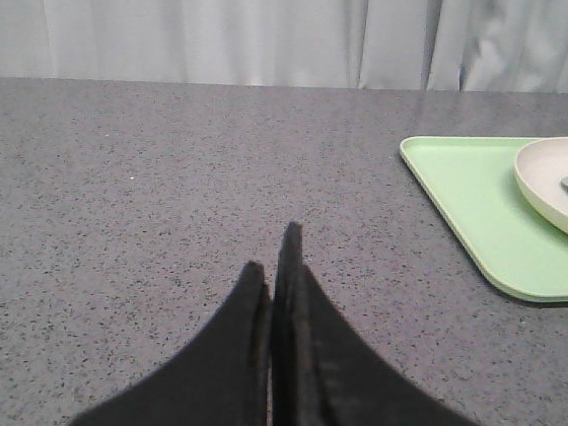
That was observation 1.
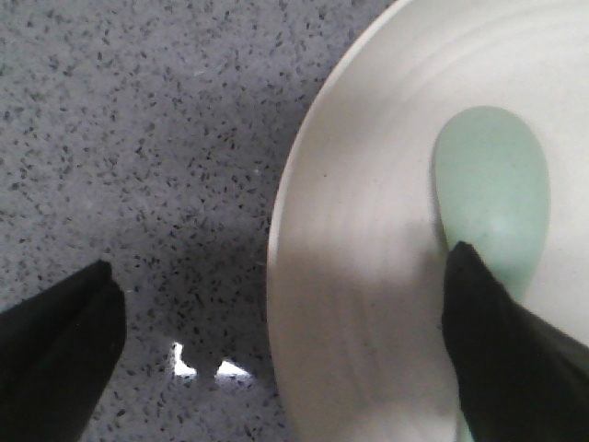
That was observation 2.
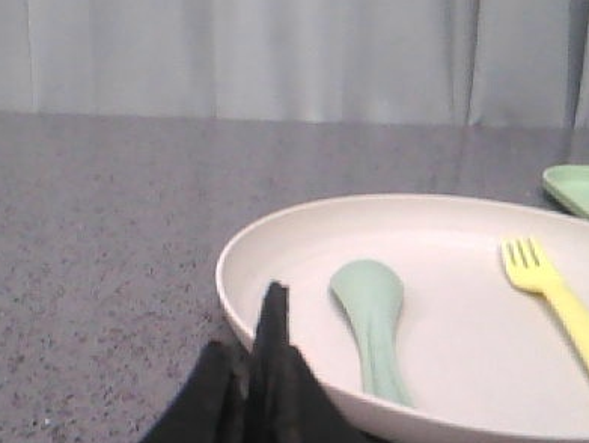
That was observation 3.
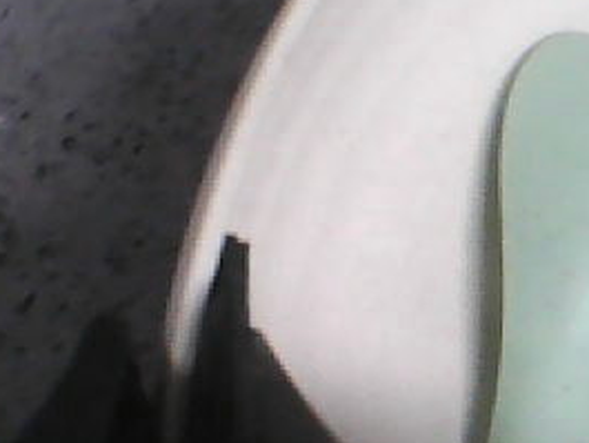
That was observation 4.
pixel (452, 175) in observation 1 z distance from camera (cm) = 53.1
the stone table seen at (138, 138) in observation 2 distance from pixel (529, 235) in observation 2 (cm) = 14.1
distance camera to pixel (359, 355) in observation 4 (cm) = 17.2
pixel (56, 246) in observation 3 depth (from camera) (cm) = 42.1
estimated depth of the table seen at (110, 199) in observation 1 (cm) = 45.3
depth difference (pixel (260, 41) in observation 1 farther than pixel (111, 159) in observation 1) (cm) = 19.0
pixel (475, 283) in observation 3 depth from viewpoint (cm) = 39.1
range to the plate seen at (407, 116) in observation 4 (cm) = 17.6
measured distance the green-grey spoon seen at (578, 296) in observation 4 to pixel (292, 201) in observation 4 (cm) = 6.1
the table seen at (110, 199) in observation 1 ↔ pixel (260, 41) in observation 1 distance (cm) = 36.7
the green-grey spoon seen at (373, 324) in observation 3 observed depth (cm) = 32.6
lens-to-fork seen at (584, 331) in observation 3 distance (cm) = 32.9
